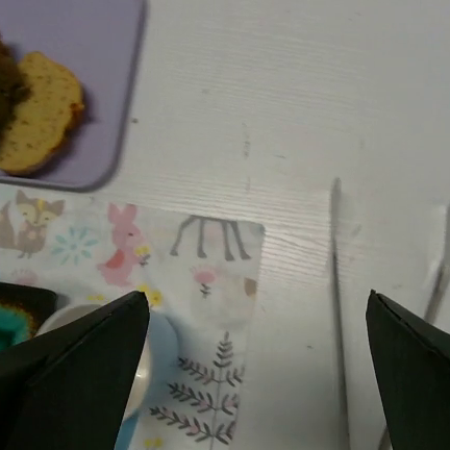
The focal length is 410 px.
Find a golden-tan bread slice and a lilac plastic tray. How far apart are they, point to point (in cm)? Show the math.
Golden-tan bread slice: at (46, 117), depth ≈ 36.6 cm
Lilac plastic tray: at (88, 35), depth ≈ 40.0 cm
Gap in the image plane ≈ 9.5 cm
Depth gap = 40.0 − 36.6 = 3.4 cm
Total distance = √(gap in the image plane² + depth gap²) = √(9.5² + 3.4²) = 10.1 cm
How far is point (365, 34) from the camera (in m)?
0.387
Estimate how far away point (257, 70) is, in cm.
38.8
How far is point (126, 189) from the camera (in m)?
0.382
